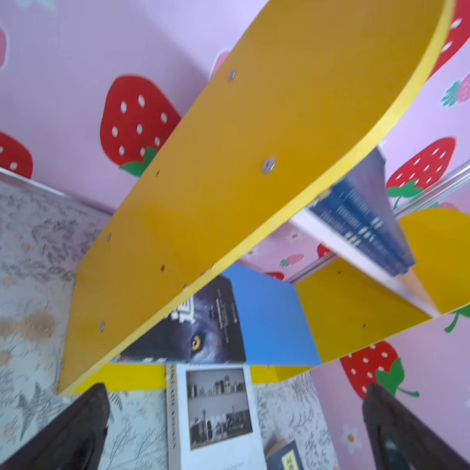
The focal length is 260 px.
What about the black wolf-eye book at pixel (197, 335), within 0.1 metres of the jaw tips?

No.

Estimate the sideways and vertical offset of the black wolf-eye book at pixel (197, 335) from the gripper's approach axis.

Left by 0.055 metres and down by 0.191 metres.

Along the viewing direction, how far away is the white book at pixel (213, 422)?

Approximately 0.455 metres.

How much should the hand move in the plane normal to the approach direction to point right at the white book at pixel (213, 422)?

Left by 0.038 metres and down by 0.370 metres.

